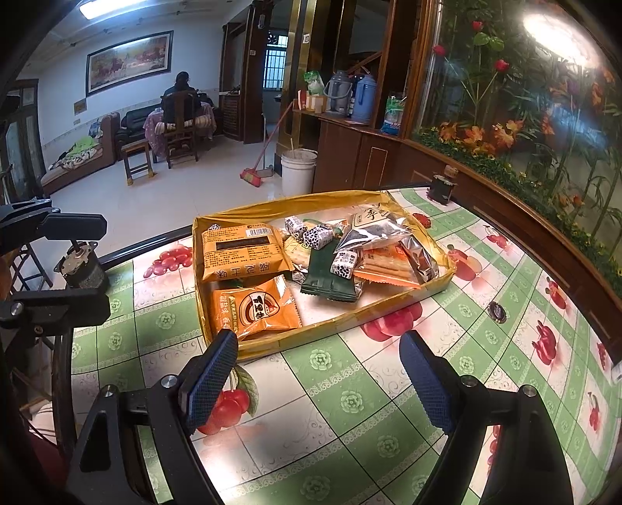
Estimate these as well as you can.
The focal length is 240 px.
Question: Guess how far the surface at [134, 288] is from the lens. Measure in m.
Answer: 0.231 meters, roughly.

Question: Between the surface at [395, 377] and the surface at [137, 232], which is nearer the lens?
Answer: The nearer one is the surface at [395, 377].

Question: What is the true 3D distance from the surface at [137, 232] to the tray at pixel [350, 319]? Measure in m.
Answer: It comes to 1.960 meters.

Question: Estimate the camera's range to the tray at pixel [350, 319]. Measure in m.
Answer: About 0.210 meters.

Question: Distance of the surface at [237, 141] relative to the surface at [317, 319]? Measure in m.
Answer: roughly 3.953 meters

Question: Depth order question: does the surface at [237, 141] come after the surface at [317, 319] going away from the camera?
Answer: yes

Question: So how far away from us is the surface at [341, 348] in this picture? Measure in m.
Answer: 0.218 meters.

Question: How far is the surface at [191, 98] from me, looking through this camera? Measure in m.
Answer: Estimated at 2.045 meters.

